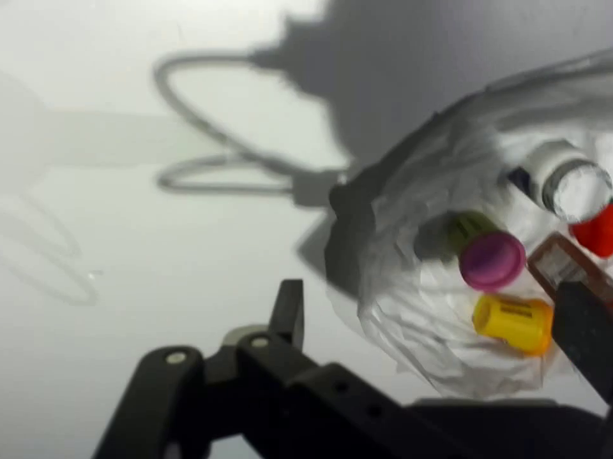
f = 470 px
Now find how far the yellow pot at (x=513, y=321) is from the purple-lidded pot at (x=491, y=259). 3.3 in.
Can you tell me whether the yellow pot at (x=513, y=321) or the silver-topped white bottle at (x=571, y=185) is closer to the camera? The silver-topped white bottle.
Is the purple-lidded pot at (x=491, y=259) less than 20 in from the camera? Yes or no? Yes.
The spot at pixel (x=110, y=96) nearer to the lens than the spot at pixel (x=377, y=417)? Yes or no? No.
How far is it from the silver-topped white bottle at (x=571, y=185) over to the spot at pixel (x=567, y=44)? 4.4 in.
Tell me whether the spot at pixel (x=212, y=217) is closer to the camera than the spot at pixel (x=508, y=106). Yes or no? No.
